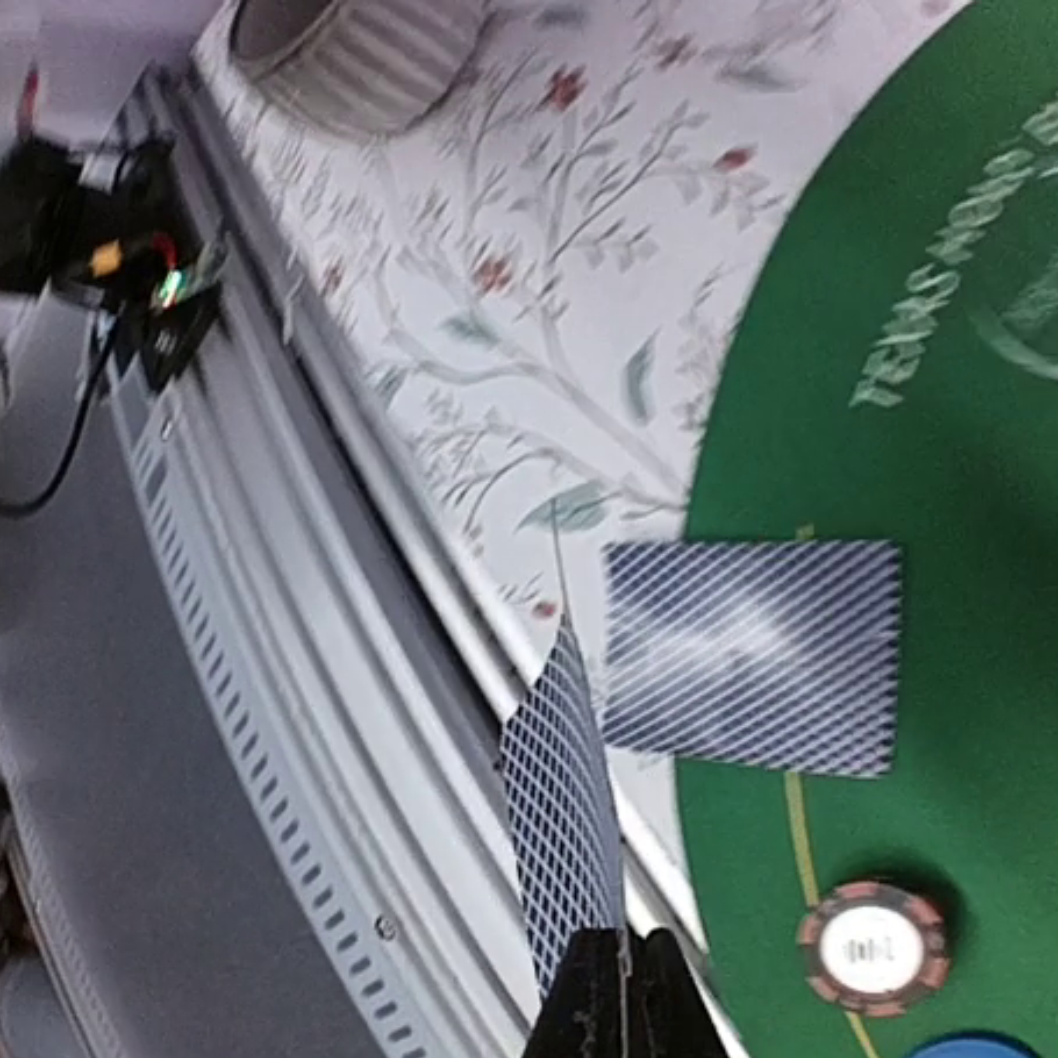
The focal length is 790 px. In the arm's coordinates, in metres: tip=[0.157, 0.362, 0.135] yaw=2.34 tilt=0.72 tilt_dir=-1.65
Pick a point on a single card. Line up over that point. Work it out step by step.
Single card: at (566, 791)
Where the gripper would land: (849, 781)
Offset right in the image ≈ -0.018 m
Offset up in the image ≈ 0.019 m
Image right, in the arm's axes = (cos(yaw), sin(yaw)) = (cos(2.34), sin(2.34)) = (-0.696, 0.718)
Image up, in the arm's axes = (-sin(yaw), cos(yaw)) = (-0.718, -0.696)
Move = offset right × image right + offset up × image up = -0.018 × (-0.696, 0.718) + 0.019 × (-0.718, -0.696) = (-0.001, -0.026) m
Goal = tip + move = (0.157, 0.362) + (-0.001, -0.026) = (0.156, 0.336) m
Distance to move = √((-0.001)² + (-0.026)²) = 0.026 m
Lined up already (within 0.02 m)? 0.026 ≥ 0.02, so no
